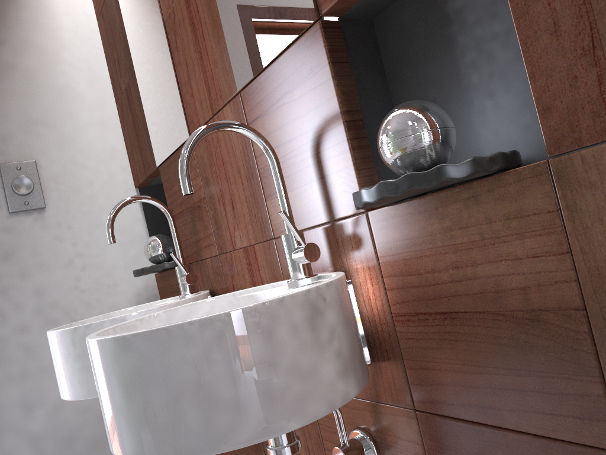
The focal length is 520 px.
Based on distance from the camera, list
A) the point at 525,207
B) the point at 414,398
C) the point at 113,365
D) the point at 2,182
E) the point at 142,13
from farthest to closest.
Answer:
the point at 2,182 → the point at 142,13 → the point at 414,398 → the point at 113,365 → the point at 525,207

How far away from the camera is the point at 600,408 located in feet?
1.83

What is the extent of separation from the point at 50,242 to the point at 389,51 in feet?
4.44

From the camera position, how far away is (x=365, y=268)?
0.86 meters

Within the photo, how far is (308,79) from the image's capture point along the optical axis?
0.89 metres

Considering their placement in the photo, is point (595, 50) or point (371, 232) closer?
point (595, 50)

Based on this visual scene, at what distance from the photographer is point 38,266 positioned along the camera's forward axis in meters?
1.71

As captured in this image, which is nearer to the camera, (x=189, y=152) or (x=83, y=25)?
(x=189, y=152)

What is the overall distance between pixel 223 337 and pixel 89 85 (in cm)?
155

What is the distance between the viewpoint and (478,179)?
64 centimetres

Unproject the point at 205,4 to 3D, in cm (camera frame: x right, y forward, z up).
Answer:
(-22, 117, 49)

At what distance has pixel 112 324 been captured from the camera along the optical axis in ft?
3.88

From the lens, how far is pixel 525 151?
71 centimetres

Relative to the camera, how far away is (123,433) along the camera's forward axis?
690 millimetres

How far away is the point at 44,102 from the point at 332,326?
1.53 metres

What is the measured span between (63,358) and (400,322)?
0.83 metres

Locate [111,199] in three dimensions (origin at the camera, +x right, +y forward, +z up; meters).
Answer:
(-0.68, 1.86, 0.10)

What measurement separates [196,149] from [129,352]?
783 millimetres

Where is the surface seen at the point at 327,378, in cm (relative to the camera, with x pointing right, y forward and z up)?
(3, 70, -20)

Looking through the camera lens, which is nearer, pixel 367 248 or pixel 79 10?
pixel 367 248

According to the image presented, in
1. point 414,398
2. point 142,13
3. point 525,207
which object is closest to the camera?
point 525,207

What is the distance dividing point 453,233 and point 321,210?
0.98ft

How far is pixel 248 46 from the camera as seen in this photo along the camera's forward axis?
103 centimetres
